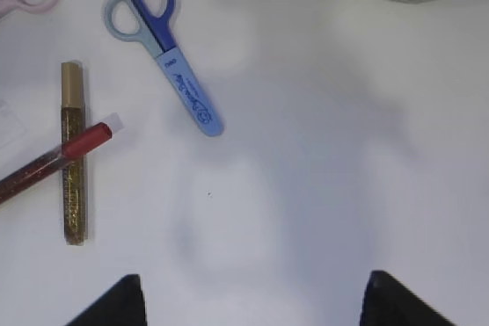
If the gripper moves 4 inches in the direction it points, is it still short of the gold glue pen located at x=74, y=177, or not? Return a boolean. True
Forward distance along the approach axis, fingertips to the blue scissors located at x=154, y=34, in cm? 23.5
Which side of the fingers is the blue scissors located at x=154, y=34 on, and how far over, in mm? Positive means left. 66
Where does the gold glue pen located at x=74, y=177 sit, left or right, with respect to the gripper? left
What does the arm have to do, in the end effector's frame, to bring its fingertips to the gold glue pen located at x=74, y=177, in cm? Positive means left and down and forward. [12.3, 4.4, 18.9]
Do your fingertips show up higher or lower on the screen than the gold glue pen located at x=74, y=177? Lower
